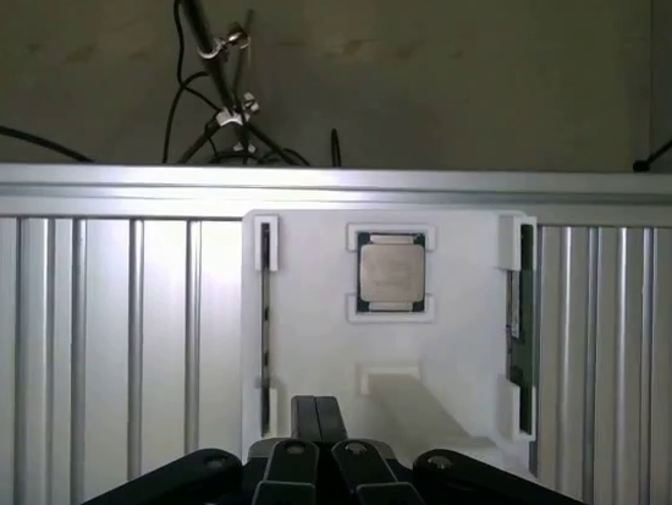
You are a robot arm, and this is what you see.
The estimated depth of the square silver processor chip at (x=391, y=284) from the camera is 12.3 inches.
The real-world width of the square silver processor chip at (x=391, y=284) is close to 1.7 inches.
